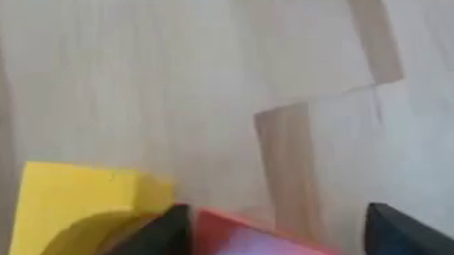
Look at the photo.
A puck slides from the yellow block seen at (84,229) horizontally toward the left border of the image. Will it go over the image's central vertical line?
no
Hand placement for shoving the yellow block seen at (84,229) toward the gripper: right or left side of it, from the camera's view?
left
